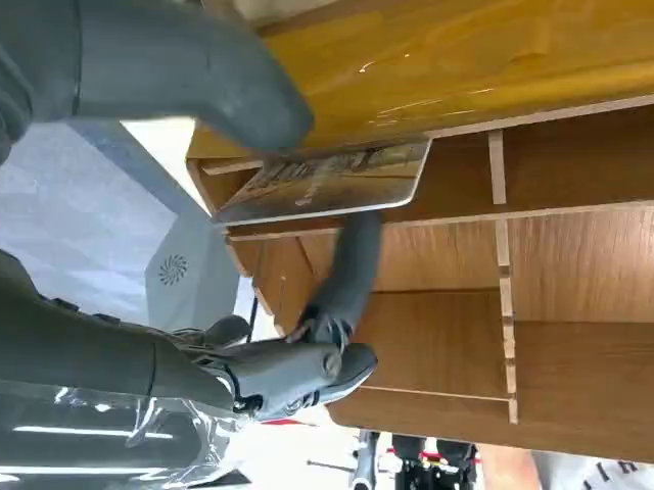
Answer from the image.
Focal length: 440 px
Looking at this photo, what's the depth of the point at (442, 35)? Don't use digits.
fourteen centimetres

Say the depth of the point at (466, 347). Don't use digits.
twenty-two centimetres

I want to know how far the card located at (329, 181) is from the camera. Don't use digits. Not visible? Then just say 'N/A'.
twelve centimetres

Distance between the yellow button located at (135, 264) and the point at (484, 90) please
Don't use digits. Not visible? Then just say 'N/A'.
N/A

